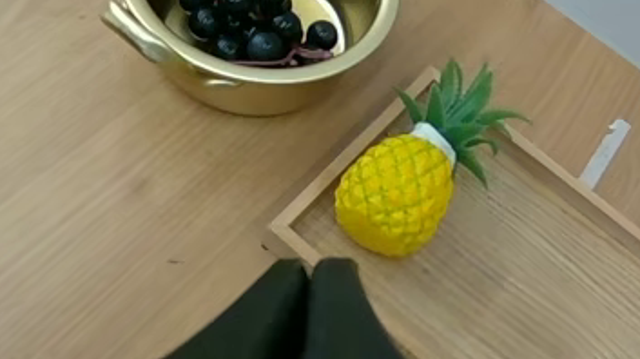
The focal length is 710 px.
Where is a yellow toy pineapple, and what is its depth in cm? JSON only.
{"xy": [394, 194], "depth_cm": 36.3}
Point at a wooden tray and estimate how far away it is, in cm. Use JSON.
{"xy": [543, 312], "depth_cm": 40.9}
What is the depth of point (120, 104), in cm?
42.3
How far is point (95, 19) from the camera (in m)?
0.45
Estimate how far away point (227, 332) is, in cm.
8.7
